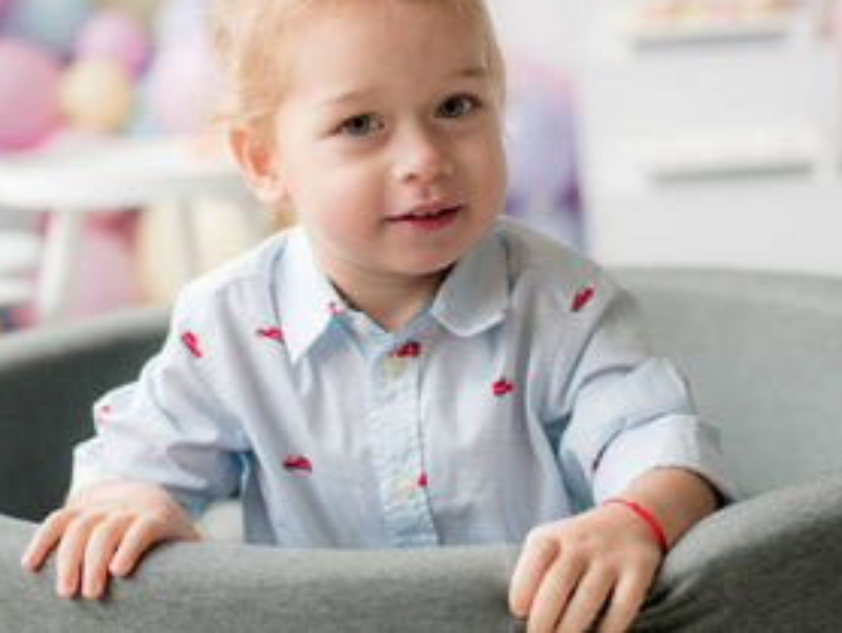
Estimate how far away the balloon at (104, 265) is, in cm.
342.8
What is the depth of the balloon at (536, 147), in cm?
371.5
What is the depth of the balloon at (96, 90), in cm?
363.3
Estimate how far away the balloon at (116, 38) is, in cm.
366.8
